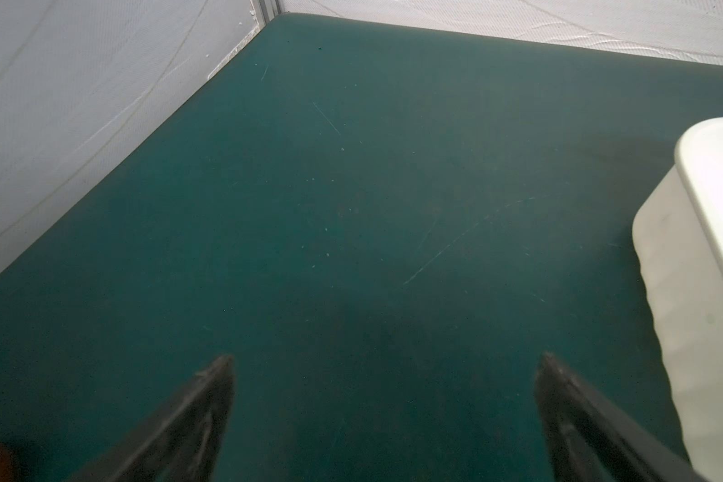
**How far would the fingers have to move in a straight line to touch the white tray located at (689,297)?
A. 10.1 cm
B. 15.1 cm**
B

